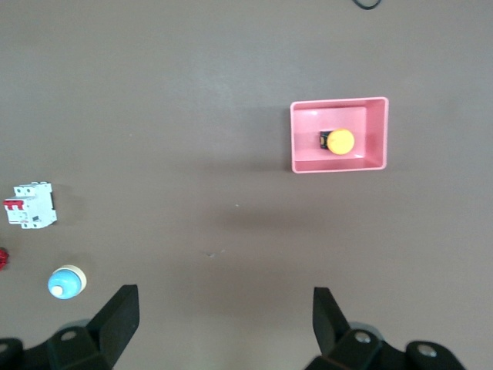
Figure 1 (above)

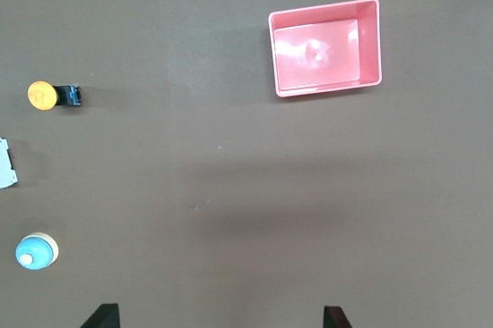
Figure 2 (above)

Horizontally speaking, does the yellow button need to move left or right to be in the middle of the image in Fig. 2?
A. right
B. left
A

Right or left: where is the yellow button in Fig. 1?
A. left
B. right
B

